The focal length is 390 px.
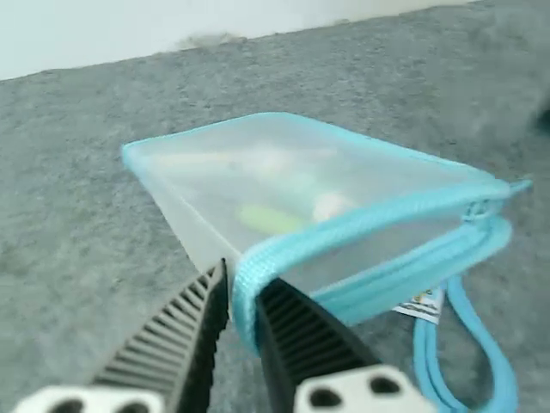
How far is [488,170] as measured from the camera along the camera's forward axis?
0.779 ft

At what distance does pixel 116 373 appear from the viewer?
7.8cm

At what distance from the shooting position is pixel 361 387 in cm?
7.1

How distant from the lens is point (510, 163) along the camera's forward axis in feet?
0.786

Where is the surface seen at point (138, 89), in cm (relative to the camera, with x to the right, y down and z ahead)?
(-10.9, -9.6, 31.4)

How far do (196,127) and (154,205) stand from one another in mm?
71

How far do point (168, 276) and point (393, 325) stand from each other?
0.389 ft

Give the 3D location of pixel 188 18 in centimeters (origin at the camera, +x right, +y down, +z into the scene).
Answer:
(-7.5, -16.7, 34.2)

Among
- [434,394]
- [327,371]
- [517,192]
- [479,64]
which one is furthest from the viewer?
[479,64]

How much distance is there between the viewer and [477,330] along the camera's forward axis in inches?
7.16

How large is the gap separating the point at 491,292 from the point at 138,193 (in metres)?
0.208

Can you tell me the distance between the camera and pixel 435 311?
189mm

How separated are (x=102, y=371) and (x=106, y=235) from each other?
0.543ft

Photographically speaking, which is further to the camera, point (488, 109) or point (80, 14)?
point (80, 14)

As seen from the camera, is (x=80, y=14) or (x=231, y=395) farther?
(x=80, y=14)

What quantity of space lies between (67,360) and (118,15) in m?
0.276

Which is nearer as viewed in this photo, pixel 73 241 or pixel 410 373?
pixel 410 373

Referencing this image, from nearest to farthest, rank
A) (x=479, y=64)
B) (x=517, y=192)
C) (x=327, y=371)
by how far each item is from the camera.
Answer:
(x=327, y=371) → (x=517, y=192) → (x=479, y=64)

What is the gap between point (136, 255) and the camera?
0.722 feet

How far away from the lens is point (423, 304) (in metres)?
0.191

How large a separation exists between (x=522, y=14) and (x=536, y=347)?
0.974ft

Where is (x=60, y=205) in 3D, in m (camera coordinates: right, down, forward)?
(-0.134, -0.002, 0.245)

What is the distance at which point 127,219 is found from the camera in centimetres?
23.5
